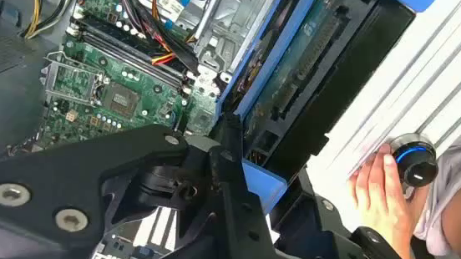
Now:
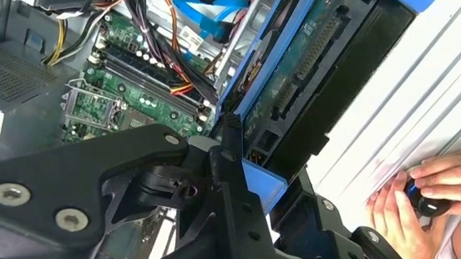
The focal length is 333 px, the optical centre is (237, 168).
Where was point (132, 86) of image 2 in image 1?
[113, 59]
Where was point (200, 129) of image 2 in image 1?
[184, 102]
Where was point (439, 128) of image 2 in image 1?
[425, 97]
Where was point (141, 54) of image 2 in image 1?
[121, 25]
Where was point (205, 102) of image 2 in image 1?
[189, 73]
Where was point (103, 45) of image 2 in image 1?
[81, 15]
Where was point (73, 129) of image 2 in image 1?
[55, 105]
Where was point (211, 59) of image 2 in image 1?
[192, 28]
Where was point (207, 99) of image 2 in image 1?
[190, 69]
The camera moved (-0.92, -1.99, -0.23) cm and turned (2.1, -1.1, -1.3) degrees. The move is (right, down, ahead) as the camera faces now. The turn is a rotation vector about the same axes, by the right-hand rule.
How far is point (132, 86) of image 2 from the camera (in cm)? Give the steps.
In image 1: (113, 59)
Lens distortion: small
Corrected for the turn = (113, 59) rotated by (-2.1, 1.1, 1.3) degrees = (124, 70)
Disparity in y = 70 - 86 = -16 px
Pixels from centre = 70 - 168 = -98 px
Depth = (focal length × move down - pixels from centre × move ahead) / disparity = (333 × (-1.99) - (-98) × (-0.23)) / (-16) = (-662.67 - 22.54) / (-16) = -685.21 / (-16) = 42.8 cm
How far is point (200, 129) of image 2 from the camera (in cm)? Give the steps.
In image 1: (184, 102)
Lens distortion: small
Corrected for the turn = (184, 102) rotated by (-2.1, 1.1, 1.3) degrees = (192, 114)
Disparity in y = 114 - 129 = -15 px
Pixels from centre = 114 - 168 = -54 px
Depth = (focal length × move down - pixels from centre × move ahead) / disparity = (333 × (-1.99) - (-54) × (-0.23)) / (-15) = (-662.67 - 12.42) / (-15) = -675.09 / (-15) = 45.0 cm
